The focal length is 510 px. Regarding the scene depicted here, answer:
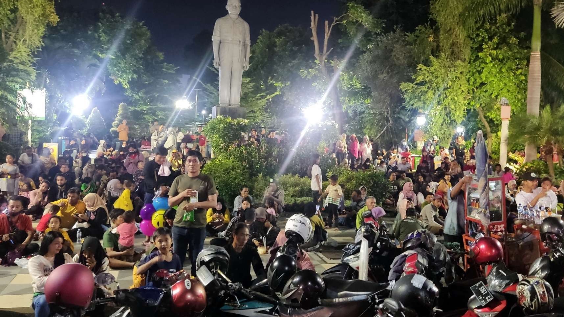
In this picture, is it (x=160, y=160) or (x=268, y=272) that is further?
(x=160, y=160)

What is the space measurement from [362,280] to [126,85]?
38.0m

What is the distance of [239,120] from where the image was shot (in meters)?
13.1

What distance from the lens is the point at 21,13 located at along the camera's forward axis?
57.0 feet

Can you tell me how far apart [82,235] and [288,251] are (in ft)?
14.3

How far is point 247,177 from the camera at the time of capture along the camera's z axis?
12.0m

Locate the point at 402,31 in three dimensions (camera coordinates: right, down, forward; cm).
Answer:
(620, -652, 2587)

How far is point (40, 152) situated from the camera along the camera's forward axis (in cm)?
1530

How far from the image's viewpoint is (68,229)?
8622mm

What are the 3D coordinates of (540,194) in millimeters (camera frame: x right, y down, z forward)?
(4464, 614, 8683)

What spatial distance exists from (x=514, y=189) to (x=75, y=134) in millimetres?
20280

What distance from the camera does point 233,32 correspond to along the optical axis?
14.1 metres

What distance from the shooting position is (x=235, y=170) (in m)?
11.9

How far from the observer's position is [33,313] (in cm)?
600

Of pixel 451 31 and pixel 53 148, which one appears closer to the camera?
pixel 53 148

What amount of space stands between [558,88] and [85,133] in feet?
81.1

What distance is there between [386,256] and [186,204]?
247cm

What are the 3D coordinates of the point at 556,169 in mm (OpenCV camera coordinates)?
(8264, 330, 15094)

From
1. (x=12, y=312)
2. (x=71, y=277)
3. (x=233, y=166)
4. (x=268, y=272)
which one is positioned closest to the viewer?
(x=71, y=277)

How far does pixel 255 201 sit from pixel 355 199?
99.6 inches

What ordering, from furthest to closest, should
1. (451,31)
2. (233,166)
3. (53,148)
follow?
(451,31) > (53,148) > (233,166)

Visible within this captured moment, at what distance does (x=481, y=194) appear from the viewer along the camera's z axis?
686 cm

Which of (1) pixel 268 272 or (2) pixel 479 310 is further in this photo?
(1) pixel 268 272
